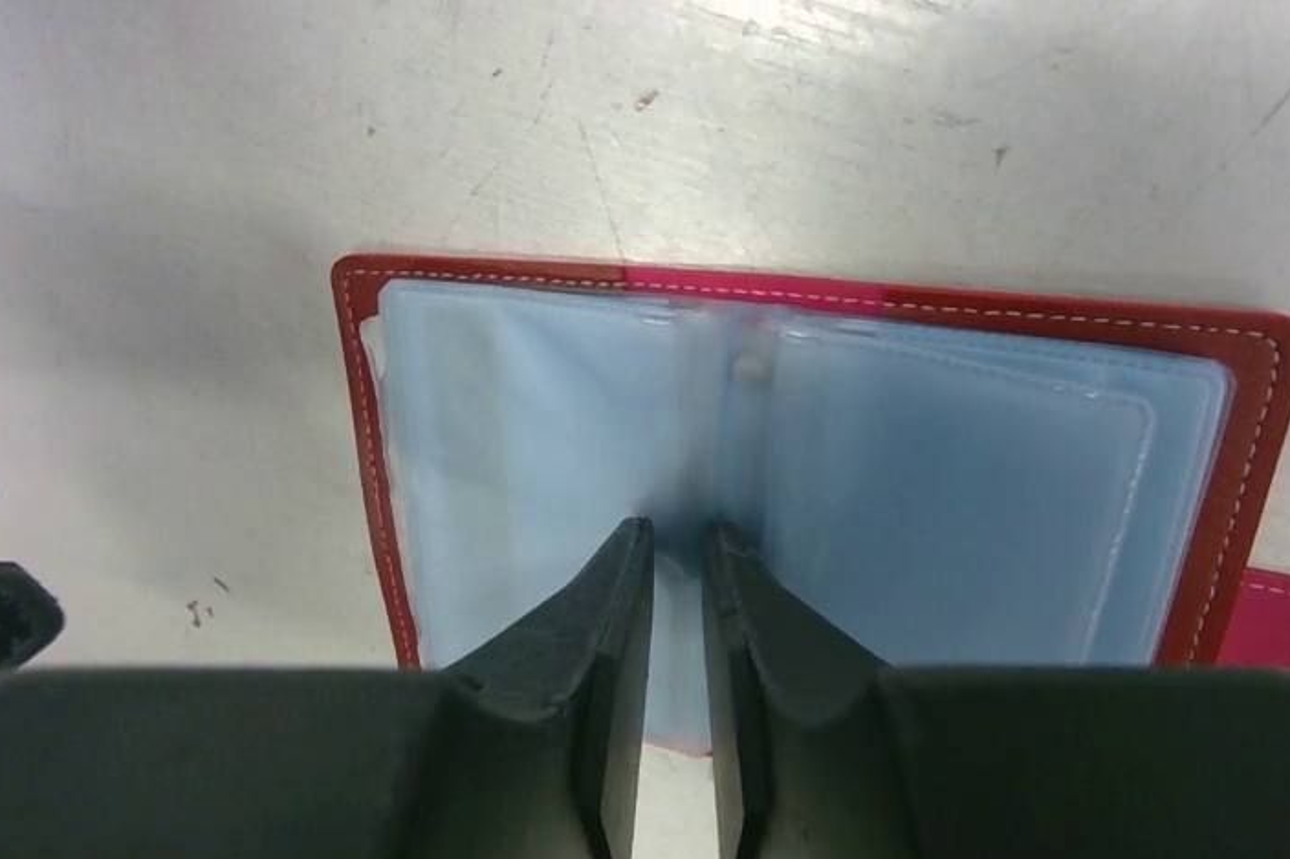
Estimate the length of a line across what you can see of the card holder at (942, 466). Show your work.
True size: about 14.7 cm
Edge pixels: (400, 501), (1178, 561)
Apparent size = sqrt((1178 - 400)^2 + (561 - 501)^2) = 780 px
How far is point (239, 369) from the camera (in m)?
0.171
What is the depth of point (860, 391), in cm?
13.2
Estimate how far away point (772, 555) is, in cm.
14.8
